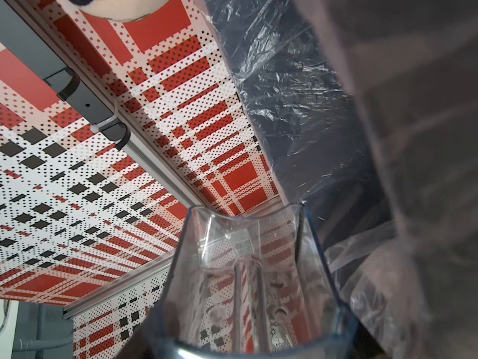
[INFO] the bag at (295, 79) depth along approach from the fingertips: 0.18 m
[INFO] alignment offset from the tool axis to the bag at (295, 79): Right by 0.04 m, then up by 0.06 m
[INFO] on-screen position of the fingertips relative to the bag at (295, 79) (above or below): Below
